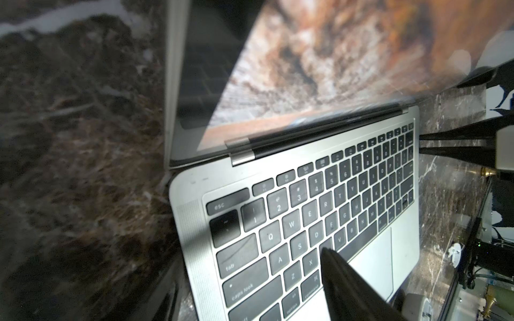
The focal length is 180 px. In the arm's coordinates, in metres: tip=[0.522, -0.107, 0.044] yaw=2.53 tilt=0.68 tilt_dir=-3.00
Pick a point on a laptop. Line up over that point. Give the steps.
Laptop: pixel (291, 182)
Spot straight below the gripper: (241, 246)
Gap right in the picture ≈ 0.041 m
Gap up in the picture ≈ 0.032 m
Picture right, in the arm's axes = (cos(yaw), sin(yaw)) = (cos(2.53), sin(2.53)) = (-0.819, 0.574)
Picture up, in the arm's axes = (-sin(yaw), cos(yaw)) = (-0.574, -0.819)
Move = gap right × picture right + gap up × picture up = 0.041 × (-0.819, 0.574) + 0.032 × (-0.574, -0.819) = (-0.052, -0.003) m
Target = tip + move = (0.522, -0.107) + (-0.052, -0.003) = (0.470, -0.110) m
Distance to move = √((-0.052)² + (-0.003)²) = 0.052 m
Already lined up (within 0.02 m)? 0.052 ≥ 0.02, so no
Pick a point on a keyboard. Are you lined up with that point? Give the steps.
Keyboard: pixel (329, 204)
Spot straight below the gripper: (241, 246)
Gap right in the picture ≈ 0.084 m
Gap up in the picture ≈ 0.011 m
Picture right, in the arm's axes = (cos(yaw), sin(yaw)) = (cos(2.53), sin(2.53)) = (-0.819, 0.574)
Picture up, in the arm's axes = (-sin(yaw), cos(yaw)) = (-0.574, -0.819)
Move = gap right × picture right + gap up × picture up = 0.084 × (-0.819, 0.574) + 0.011 × (-0.574, -0.819) = (-0.075, 0.039) m
Target = tip + move = (0.522, -0.107) + (-0.075, 0.039) = (0.447, -0.068) m
Distance to move = √((-0.075)² + 0.039²) = 0.085 m
Lined up (within 0.02 m)? 0.085 ≥ 0.02, so no
